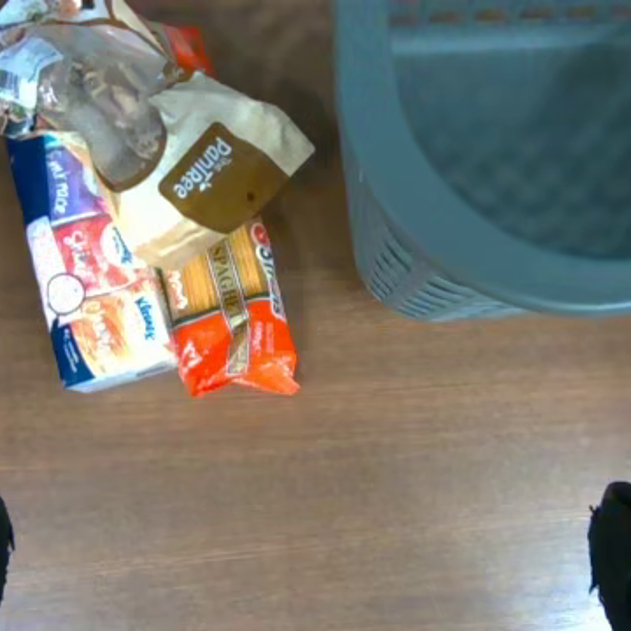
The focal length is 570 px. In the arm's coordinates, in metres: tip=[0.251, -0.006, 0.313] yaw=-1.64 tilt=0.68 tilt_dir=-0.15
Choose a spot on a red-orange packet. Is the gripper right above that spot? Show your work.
Red-orange packet: pixel (233, 340)
Going straight down, the gripper lands at: (287, 460)
Error right in the image: about -0.039 m
Error up in the image: about 0.079 m
Image right, in the arm's axes = (cos(yaw), sin(yaw)) = (cos(-1.64), sin(-1.64)) = (-0.069, -0.998)
Image up, in the arm's axes = (-sin(yaw), cos(yaw)) = (0.998, -0.069)
Move = error right * image right + error up * image up = -0.039 * (-0.069, -0.998) + 0.079 * (0.998, -0.069) = (0.082, 0.033) m
Goal = tip + move = (0.251, -0.006) + (0.082, 0.033) = (0.333, 0.027) m
Length of the move = sqrt(0.082^2 + 0.033^2) = 0.088 m
Lined up (within 0.02 m)? 0.088 >= 0.02, so no
